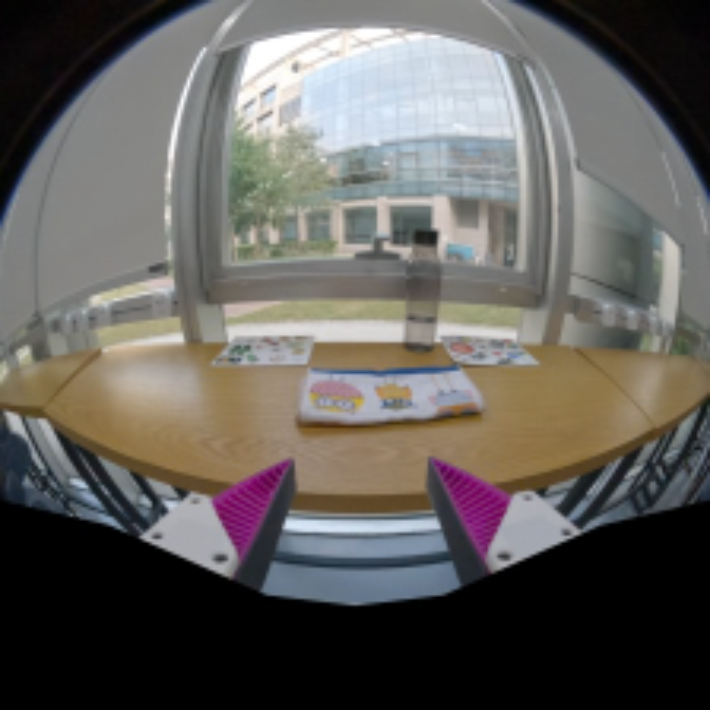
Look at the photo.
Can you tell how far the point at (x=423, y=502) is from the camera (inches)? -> Maybe 8.8 in.
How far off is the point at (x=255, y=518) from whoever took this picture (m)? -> 0.091 m from the camera.
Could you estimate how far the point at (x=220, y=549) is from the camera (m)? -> 0.063 m.
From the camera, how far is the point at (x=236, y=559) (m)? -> It's roughly 0.061 m from the lens.
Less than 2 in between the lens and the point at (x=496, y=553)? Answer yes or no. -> no
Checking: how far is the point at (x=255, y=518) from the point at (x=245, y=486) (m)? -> 0.024 m
